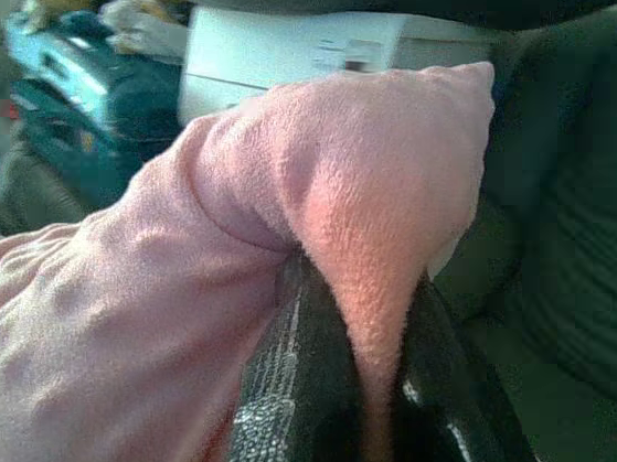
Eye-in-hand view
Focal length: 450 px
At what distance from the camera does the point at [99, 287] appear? 9.9 centimeters or so.
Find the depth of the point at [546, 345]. Maybe 70.4 centimeters.
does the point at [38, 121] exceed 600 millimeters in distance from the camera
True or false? True
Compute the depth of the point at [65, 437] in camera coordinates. Looks like 8.2 centimeters.
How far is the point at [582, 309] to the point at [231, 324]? About 73.8 centimeters, straight-line.
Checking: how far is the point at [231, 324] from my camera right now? I'd say 9.7 centimeters.
